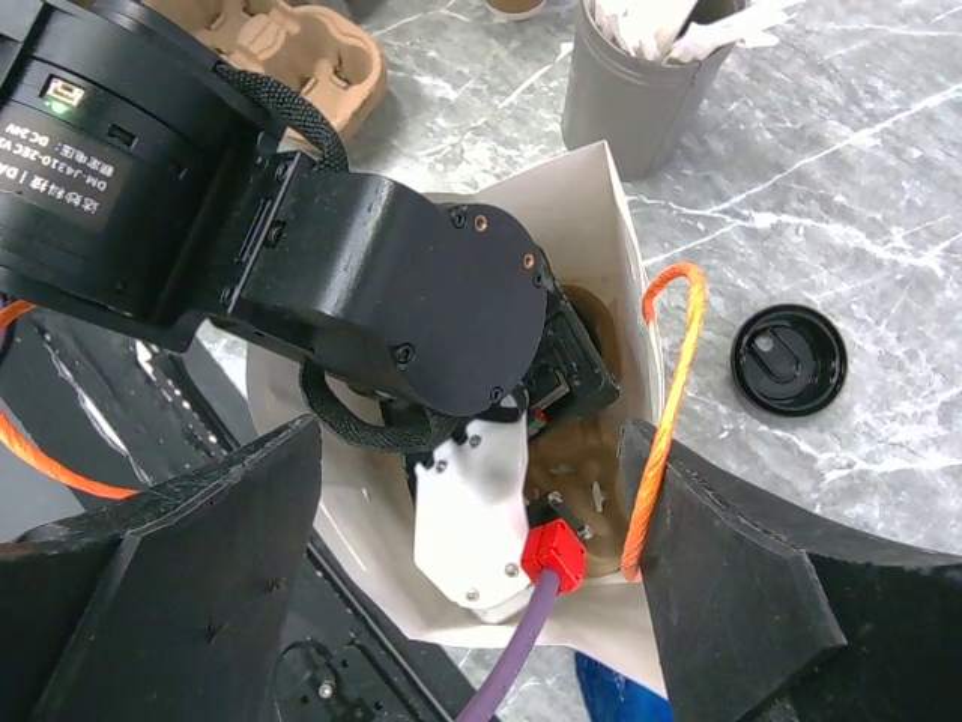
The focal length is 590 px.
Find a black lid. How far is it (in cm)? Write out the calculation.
Pixel: (789, 361)
Endpoints: (731, 361), (847, 361)
Apparent size = 847 - 731 = 116 px
Actual size: about 9.0 cm
Depth = focal length * actual size / apparent size = 590 * 9.0 / 116 = 45.8 cm
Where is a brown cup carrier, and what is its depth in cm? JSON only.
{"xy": [308, 48], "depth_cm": 50.2}
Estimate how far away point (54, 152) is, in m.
0.143
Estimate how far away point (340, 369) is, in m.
0.172
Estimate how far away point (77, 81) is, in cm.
14.5
